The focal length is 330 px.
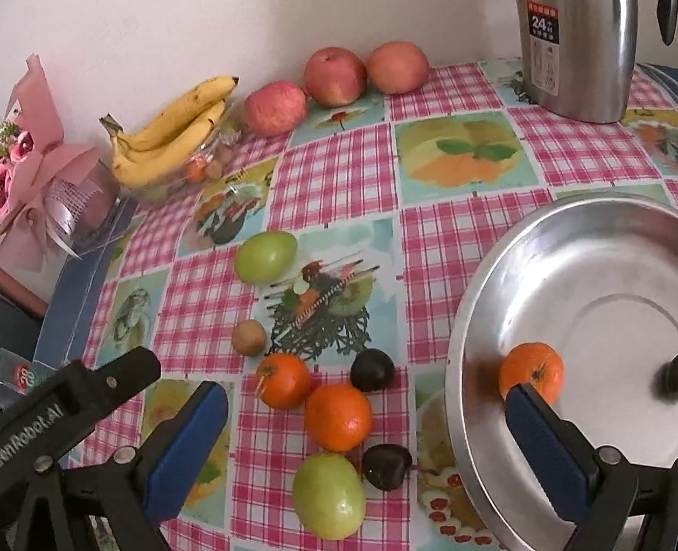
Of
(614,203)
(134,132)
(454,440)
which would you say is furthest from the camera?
(134,132)

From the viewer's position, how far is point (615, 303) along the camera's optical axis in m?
0.158

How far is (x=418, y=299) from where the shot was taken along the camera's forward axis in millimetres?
215

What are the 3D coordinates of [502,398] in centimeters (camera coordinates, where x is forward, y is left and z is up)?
(16.0, -9.1, -6.9)

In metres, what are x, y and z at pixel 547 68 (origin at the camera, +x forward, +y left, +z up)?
(0.225, -0.195, 0.204)

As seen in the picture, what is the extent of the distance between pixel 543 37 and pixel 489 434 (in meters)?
0.328

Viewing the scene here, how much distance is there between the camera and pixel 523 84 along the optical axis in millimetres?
289

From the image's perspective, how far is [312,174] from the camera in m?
0.318

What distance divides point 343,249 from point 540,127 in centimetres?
22.4

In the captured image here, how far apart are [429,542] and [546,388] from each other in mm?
108

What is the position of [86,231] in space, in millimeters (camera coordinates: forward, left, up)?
(485, 477, 88)

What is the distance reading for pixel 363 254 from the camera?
25.1cm

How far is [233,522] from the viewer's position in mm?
177

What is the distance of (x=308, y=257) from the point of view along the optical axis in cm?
27.0

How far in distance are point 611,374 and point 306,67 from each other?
435mm

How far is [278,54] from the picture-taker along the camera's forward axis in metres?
0.371

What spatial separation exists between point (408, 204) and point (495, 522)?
228 millimetres

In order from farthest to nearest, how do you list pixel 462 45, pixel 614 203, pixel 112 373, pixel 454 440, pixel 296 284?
pixel 462 45
pixel 296 284
pixel 614 203
pixel 454 440
pixel 112 373

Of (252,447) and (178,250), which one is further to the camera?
(178,250)

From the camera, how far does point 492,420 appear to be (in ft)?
0.498

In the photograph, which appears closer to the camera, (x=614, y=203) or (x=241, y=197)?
(x=614, y=203)

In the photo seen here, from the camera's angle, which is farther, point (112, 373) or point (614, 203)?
point (614, 203)
